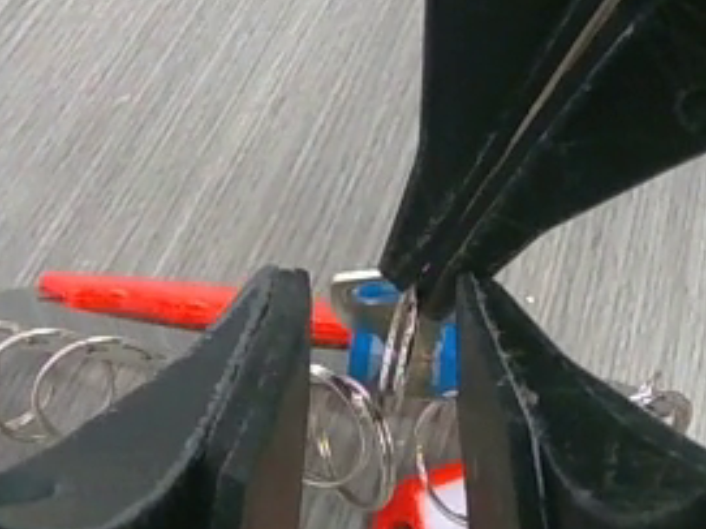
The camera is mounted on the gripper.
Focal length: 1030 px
(1) Camera-to-spot at pixel 543,337 range?
1. 22 cm
2. 90 cm
3. 11 cm
4. 45 cm
Solution: 3.
(2) Let me check the distance from the spot at pixel 74,480 to the spot at pixel 40,48.
1. 24 cm
2. 11 cm
Solution: 1.
(3) is the spot at pixel 298,121 further away than 19 cm from cam
1. Yes
2. No
Solution: 1.
(4) depth from camera for the spot at pixel 332,37
1. 62 cm
2. 22 cm
3. 31 cm
4. 44 cm
Solution: 3.
(5) is the spot at pixel 40,48 further away than 20 cm from cam
1. Yes
2. No
Solution: 1.
(6) Looking at this photo, what's the depth of the spot at pixel 95,24?
1. 58 cm
2. 112 cm
3. 30 cm
Solution: 3.
(7) Depth-wise, which is further back, the spot at pixel 37,329 or the spot at pixel 74,480?
1. the spot at pixel 74,480
2. the spot at pixel 37,329
Solution: 2.
